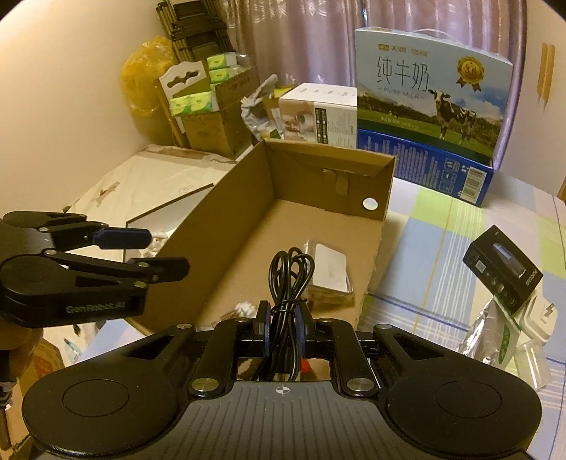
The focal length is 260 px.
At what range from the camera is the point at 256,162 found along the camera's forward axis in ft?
1.315

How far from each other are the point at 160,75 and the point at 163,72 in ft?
0.091

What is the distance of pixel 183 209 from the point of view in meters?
0.856

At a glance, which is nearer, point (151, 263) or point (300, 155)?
point (151, 263)

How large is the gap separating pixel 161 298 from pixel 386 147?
45.8 cm

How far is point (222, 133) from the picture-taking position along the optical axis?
1.115 meters

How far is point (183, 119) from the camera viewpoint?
1139mm

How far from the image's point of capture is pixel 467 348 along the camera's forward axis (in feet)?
0.829

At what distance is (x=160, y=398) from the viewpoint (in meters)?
0.048

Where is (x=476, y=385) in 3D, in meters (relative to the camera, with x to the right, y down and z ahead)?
(0.050, 0.036, 0.047)

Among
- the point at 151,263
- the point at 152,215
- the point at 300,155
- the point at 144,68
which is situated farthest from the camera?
the point at 144,68

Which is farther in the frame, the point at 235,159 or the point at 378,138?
the point at 235,159

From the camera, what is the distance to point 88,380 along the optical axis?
0.156 feet

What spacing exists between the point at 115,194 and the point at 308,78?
4.334ft

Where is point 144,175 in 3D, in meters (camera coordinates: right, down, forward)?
(-0.720, -0.366, 1.224)

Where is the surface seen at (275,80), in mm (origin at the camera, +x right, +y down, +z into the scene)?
(-30, -780, 1080)

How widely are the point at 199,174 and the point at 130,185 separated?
423 mm

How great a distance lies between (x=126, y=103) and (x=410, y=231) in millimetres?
1636

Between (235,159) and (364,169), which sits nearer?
(364,169)

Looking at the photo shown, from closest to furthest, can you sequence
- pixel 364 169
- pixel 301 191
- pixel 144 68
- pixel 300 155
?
pixel 364 169, pixel 300 155, pixel 301 191, pixel 144 68

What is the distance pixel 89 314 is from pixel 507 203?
661mm

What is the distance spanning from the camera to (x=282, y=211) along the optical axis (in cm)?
46.8

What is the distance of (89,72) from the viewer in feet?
3.040
